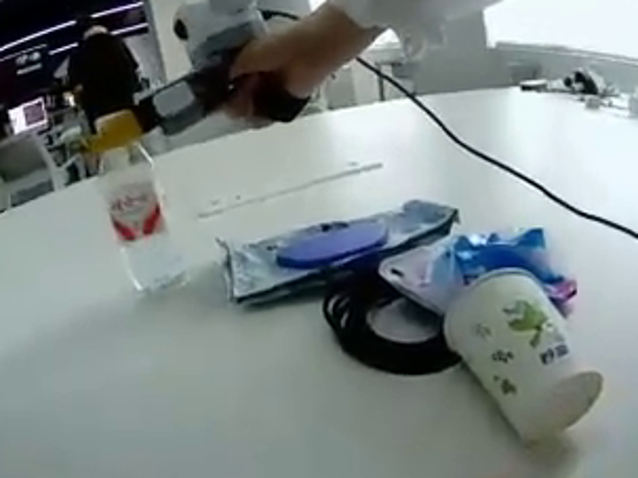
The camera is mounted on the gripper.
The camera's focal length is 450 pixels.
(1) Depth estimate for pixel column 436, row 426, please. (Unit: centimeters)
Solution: It's about 23 centimeters away.
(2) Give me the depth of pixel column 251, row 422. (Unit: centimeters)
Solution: 25 centimeters from the camera.
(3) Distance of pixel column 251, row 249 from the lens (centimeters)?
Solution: About 43 centimeters.
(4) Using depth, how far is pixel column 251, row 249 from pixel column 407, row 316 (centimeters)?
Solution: Approximately 18 centimeters.
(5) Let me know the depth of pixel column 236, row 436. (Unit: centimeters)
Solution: It's roughly 24 centimeters from the lens.
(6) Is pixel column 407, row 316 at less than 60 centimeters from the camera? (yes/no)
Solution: yes
